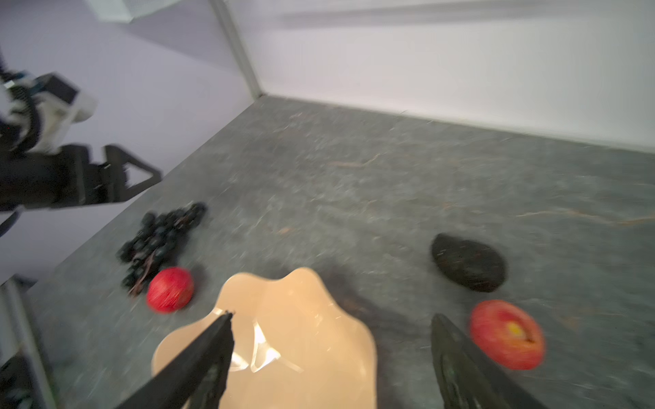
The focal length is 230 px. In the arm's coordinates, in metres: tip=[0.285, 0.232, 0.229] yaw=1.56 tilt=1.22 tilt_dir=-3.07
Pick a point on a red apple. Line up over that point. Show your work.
Red apple: at (506, 333)
Spot straight below the gripper: (366, 379)
Error right in the picture ~ 0.135 m
Error up in the picture ~ 0.028 m
Picture right, in the arm's axes = (cos(yaw), sin(yaw)) = (cos(1.56), sin(1.56)) = (0.011, 1.000)
Picture up, in the arm's axes = (-sin(yaw), cos(yaw)) = (-1.000, 0.011)
Move = error right * picture right + error up * picture up = 0.135 * (0.011, 1.000) + 0.028 * (-1.000, 0.011) = (-0.027, 0.135) m
Target = tip + move = (0.285, 0.232) + (-0.027, 0.135) = (0.258, 0.367) m
Distance to move = sqrt((-0.027)**2 + 0.135**2) = 0.138 m
Lined up already (within 0.02 m)? 0.138 >= 0.02, so no
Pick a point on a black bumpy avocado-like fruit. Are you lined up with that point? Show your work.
Black bumpy avocado-like fruit: at (467, 260)
Spot straight below the gripper: (366, 379)
Error right in the picture ~ 0.126 m
Error up in the picture ~ 0.097 m
Picture right, in the arm's axes = (cos(yaw), sin(yaw)) = (cos(1.56), sin(1.56)) = (0.011, 1.000)
Picture up, in the arm's axes = (-sin(yaw), cos(yaw)) = (-1.000, 0.011)
Move = error right * picture right + error up * picture up = 0.126 * (0.011, 1.000) + 0.097 * (-1.000, 0.011) = (-0.096, 0.127) m
Target = tip + move = (0.285, 0.232) + (-0.096, 0.127) = (0.189, 0.359) m
Distance to move = sqrt((-0.096)**2 + 0.127**2) = 0.159 m
Lined up (within 0.02 m)? 0.159 >= 0.02, so no
